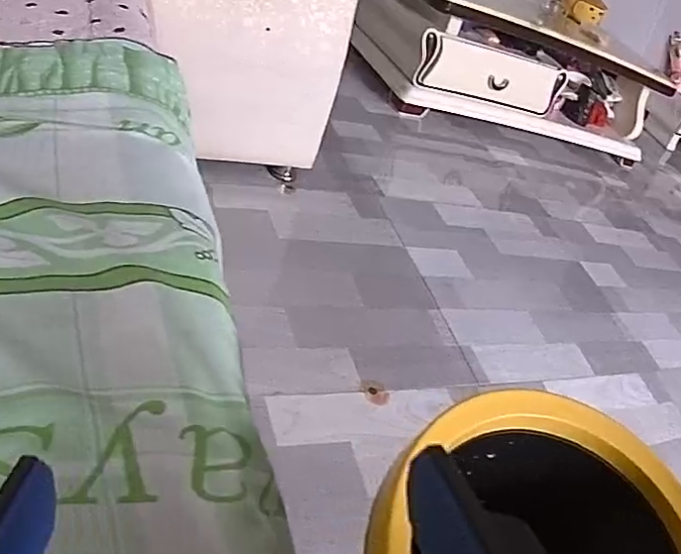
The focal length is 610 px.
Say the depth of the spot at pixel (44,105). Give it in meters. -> It's 0.529 m away.
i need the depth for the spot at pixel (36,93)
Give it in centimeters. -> The depth is 54.1 cm.
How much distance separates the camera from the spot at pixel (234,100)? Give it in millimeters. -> I'd estimate 1254 mm.
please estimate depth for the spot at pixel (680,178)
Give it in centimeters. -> Depth: 283.3 cm.
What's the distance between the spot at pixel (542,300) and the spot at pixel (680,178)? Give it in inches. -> 78.7 in or so.
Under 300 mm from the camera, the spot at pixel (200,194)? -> No
